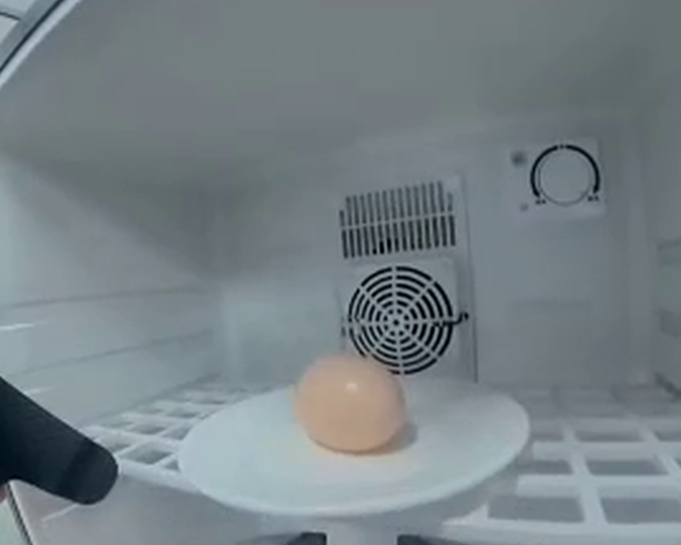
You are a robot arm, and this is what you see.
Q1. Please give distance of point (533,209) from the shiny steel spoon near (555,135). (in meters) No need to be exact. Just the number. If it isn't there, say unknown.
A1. unknown

Q2. depth of the fan grille near (395,317)
(in meters) No need to be exact. Just the number. If it isn't there, say unknown.
A2. 0.27

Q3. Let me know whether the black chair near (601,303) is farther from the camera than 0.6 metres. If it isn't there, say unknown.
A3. unknown

